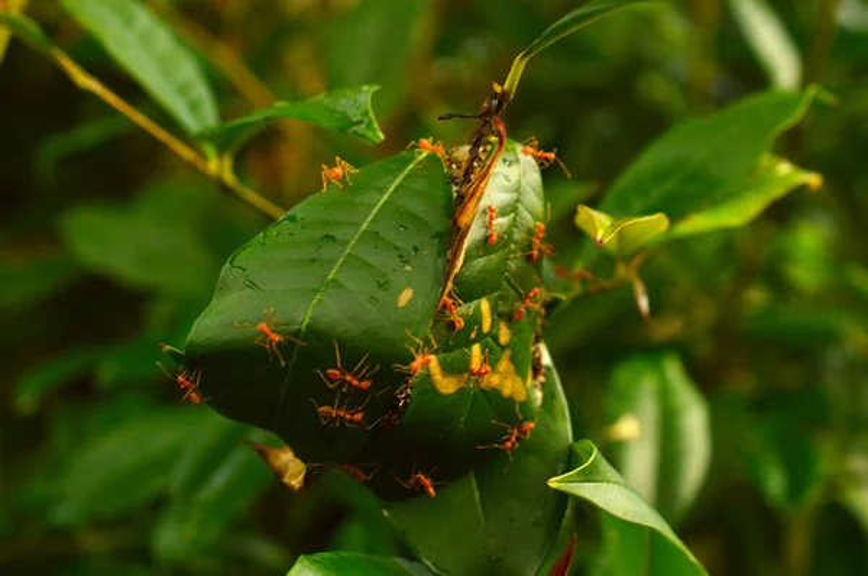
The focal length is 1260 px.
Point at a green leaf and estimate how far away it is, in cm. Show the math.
Position in the image: (327, 303)
Endpoints: (237, 418), (437, 158)
Apparent size = sqrt((437 - 237)**2 + (418 - 158)**2) = 328 px
Actual size ~ 5.9 cm
Distance from the camera = focal length * actual size / apparent size = 1260 * 5.9 / 328 = 22.7 cm
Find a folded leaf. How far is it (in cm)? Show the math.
Position in the image: (705, 158)
Endpoints: (609, 213), (815, 91)
Apparent size = sqrt((815 - 609)**2 + (213 - 91)**2) = 239 px
Actual size ~ 6.0 cm
Distance from the camera = focal length * actual size / apparent size = 1260 * 6.0 / 239 = 31.6 cm
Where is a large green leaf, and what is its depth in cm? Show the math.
Position in the image: (483, 327)
Endpoints: (440, 466), (530, 157)
Apparent size = sqrt((530 - 440)**2 + (466 - 157)**2) = 322 px
Actual size ~ 6.2 cm
Distance from the camera = focal length * actual size / apparent size = 1260 * 6.2 / 322 = 24.3 cm
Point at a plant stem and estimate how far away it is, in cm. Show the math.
Position in the image: (164, 136)
Endpoints: (48, 52), (277, 217)
Apparent size = sqrt((277 - 48)**2 + (217 - 52)**2) = 282 px
Actual size ~ 7.7 cm
Distance from the camera = focal length * actual size / apparent size = 1260 * 7.7 / 282 = 34.4 cm
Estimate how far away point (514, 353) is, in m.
0.244
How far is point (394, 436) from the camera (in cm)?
24.1
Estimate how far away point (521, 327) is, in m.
0.248
